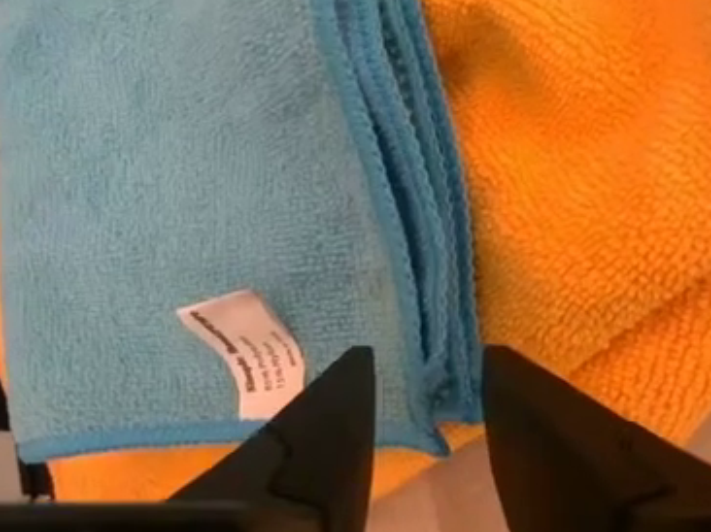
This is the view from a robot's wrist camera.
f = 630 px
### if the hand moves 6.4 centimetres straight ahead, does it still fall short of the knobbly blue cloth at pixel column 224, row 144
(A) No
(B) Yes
A

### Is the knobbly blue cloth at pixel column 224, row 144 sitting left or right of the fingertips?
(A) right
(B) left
B

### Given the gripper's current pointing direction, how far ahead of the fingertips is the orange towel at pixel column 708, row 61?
1.1 centimetres

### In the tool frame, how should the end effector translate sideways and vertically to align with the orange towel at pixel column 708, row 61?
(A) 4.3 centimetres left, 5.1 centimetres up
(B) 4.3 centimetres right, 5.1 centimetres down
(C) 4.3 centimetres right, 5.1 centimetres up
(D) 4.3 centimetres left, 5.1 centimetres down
C

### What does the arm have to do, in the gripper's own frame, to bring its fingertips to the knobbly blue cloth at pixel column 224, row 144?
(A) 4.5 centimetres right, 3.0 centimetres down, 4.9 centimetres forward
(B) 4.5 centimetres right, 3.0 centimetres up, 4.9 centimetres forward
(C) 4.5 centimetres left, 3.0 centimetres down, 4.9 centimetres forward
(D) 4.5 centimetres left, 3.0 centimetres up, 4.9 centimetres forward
D

